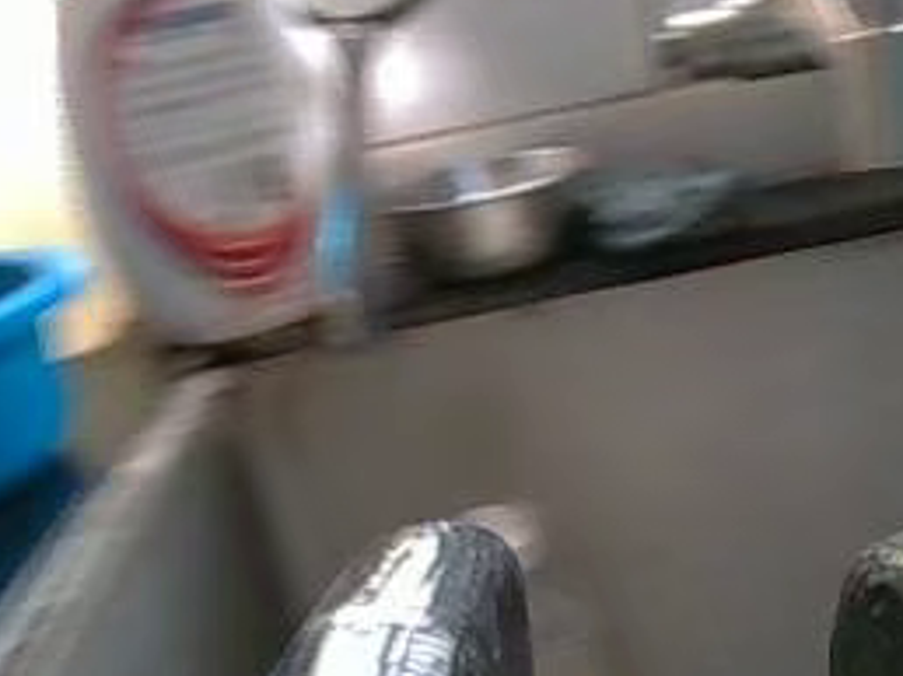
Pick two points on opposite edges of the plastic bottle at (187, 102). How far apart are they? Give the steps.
True span ≈ 8.5 cm
Edge pixels: (67, 123), (308, 83)
Span in pixels = √((308 − 67)² + (123 − 83)²) = 244 px
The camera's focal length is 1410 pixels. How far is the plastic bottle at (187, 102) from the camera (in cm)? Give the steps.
Depth = focal length × true span ÷ span in pixels = 1410 × 8.5 ÷ 244 = 49.1 cm
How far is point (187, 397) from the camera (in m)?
0.48
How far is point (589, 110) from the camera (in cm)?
54.5
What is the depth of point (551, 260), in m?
0.52
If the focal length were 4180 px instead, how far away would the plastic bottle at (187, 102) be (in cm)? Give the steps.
Depth = focal length × true span ÷ span in pixels = 4180 × 8.5 ÷ 244 = 145.6 cm
